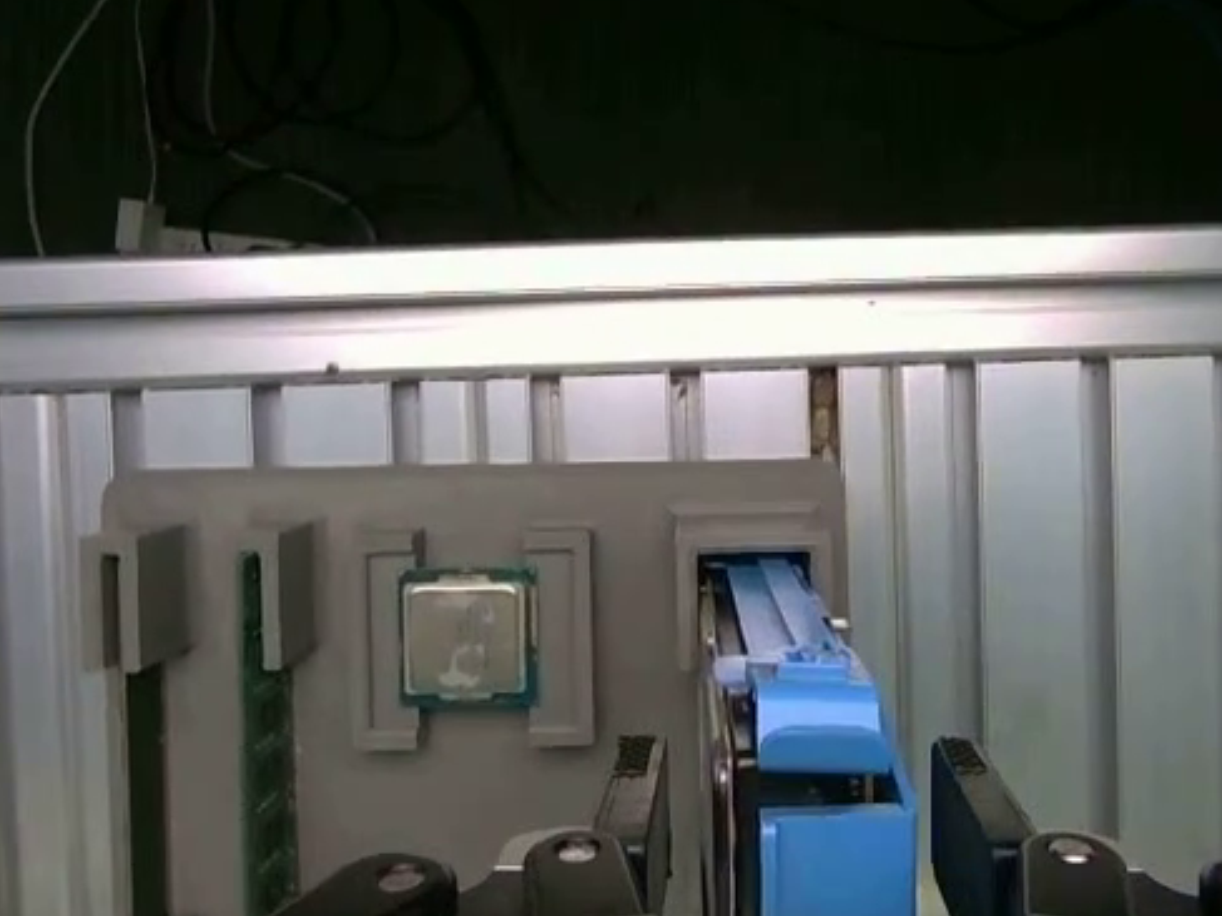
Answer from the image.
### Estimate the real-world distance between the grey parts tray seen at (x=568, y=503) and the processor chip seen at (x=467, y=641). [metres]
Approx. 0.044 m.

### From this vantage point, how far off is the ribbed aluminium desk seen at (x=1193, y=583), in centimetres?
Approx. 28.8 cm.

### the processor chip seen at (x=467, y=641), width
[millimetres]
Approx. 35 mm.

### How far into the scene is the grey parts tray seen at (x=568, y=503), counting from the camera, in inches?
Approx. 10.7 in.

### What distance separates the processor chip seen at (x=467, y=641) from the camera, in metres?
Approx. 0.261 m.

